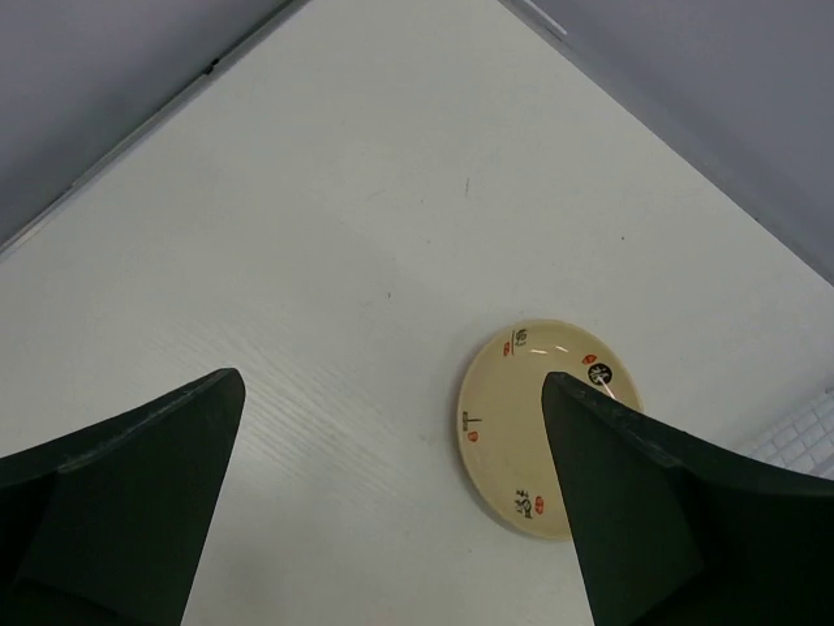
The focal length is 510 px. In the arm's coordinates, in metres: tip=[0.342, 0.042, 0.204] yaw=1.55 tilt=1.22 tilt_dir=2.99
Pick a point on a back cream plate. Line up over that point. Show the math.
Back cream plate: pixel (521, 417)
Where the gripper would land: (308, 436)
Gap right in the image: about 0.150 m
Gap up in the image: about 0.016 m
Image right, in the arm's axes = (cos(yaw), sin(yaw)) = (cos(1.55), sin(1.55)) = (0.021, 1.000)
Image up, in the arm's axes = (-sin(yaw), cos(yaw)) = (-1.000, 0.021)
Move = gap right * image right + gap up * image up = 0.150 * (0.021, 1.000) + 0.016 * (-1.000, 0.021) = (-0.013, 0.150) m
New position = tip + move = (0.342, 0.042) + (-0.013, 0.150) = (0.329, 0.192) m
Length of the move = sqrt((-0.013)^2 + 0.150^2) = 0.151 m
Lined up before the move (within 0.02 m)? 0.151 >= 0.02, so no
